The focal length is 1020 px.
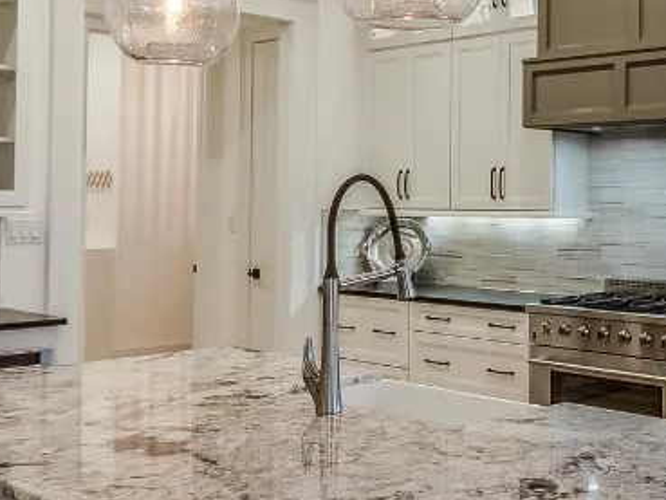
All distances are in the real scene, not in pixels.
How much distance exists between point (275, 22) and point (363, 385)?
134 inches

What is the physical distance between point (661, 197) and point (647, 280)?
15.3 inches

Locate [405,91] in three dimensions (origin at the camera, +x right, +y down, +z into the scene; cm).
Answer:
(40, -84, 536)

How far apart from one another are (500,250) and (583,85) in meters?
1.25

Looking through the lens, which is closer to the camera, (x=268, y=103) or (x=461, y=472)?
(x=461, y=472)

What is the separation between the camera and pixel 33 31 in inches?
175

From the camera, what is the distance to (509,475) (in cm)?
160

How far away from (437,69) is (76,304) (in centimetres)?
202

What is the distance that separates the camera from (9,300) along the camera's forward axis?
4.55 meters

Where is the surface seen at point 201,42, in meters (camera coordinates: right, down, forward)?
(-0.31, -0.51, 2.60)

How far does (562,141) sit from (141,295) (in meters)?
3.86

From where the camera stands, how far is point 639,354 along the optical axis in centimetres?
385

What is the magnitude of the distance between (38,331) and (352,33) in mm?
2386

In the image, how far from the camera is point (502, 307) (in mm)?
4518

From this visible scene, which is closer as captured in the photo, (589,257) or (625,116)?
(625,116)

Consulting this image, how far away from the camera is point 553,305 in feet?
13.9

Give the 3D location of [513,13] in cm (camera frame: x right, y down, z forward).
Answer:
(87, -114, 480)

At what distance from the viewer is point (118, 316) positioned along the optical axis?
7484mm

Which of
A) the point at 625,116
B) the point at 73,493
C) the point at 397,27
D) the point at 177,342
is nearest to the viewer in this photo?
the point at 73,493

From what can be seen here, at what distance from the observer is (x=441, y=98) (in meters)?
5.15

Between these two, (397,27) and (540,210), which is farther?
(540,210)

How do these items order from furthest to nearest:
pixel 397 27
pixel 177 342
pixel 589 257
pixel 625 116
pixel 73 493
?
pixel 177 342, pixel 589 257, pixel 625 116, pixel 397 27, pixel 73 493

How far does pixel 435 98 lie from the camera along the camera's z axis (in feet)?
17.0
